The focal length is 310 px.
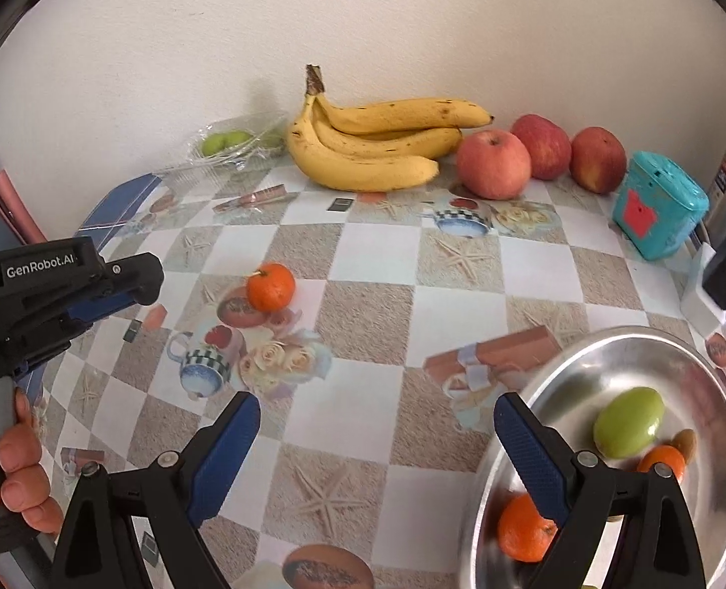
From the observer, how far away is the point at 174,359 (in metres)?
0.21

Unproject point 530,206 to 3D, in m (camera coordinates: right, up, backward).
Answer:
(0.159, 0.086, -0.254)

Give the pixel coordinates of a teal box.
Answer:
(659, 212)

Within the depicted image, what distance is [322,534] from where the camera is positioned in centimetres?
12.9

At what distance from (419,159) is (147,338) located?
0.30 meters

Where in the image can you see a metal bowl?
(722, 402)

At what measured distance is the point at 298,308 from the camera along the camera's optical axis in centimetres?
22.1

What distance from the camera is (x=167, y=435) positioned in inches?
6.80

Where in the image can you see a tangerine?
(270, 286)

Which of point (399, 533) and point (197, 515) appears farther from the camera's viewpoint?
point (399, 533)

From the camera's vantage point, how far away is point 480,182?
246mm

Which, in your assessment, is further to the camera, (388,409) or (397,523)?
(388,409)

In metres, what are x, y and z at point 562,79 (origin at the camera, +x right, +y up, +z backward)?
(0.237, 0.268, -0.245)

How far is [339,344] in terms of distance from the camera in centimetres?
19.9

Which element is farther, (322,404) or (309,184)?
(309,184)

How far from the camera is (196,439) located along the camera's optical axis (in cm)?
7.5

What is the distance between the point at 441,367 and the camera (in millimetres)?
178

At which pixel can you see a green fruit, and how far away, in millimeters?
(627,428), 106 millimeters

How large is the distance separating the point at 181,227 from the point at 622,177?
50.7cm

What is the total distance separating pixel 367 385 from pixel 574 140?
33.5cm

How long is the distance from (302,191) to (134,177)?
1.625 feet
